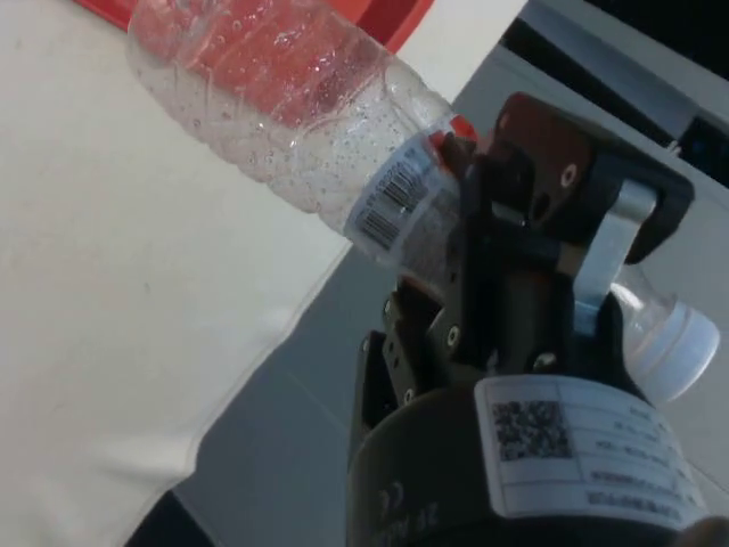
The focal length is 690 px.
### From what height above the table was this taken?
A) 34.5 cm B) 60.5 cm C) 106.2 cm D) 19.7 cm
A

